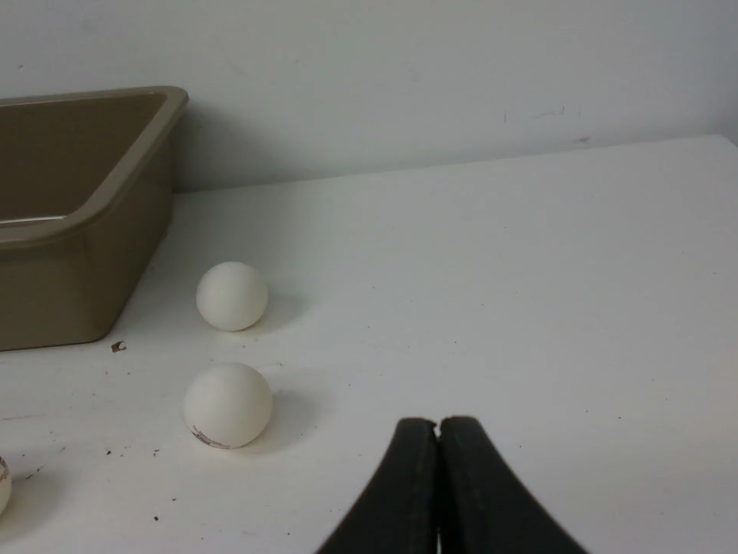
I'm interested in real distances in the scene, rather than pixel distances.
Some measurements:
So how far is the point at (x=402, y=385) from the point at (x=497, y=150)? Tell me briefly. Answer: About 28.8 cm, straight-line.
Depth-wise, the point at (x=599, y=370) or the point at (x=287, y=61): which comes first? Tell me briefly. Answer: The point at (x=599, y=370), it seems.
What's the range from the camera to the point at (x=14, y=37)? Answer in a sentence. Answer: The depth is 52.8 cm.
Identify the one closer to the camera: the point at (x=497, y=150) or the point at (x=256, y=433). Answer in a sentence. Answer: It looks like the point at (x=256, y=433) is nearer.
